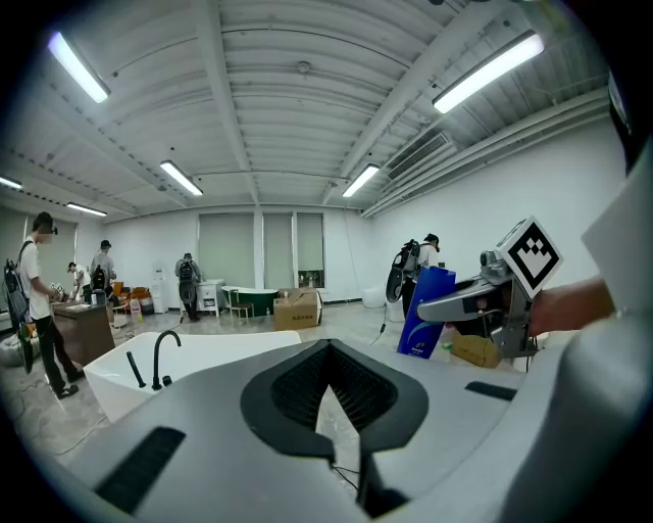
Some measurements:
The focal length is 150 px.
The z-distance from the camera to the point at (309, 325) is 104.6 in.
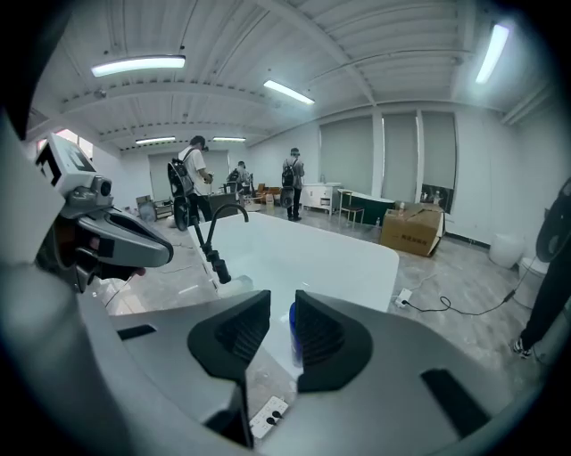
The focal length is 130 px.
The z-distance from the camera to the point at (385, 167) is 104.2 in.
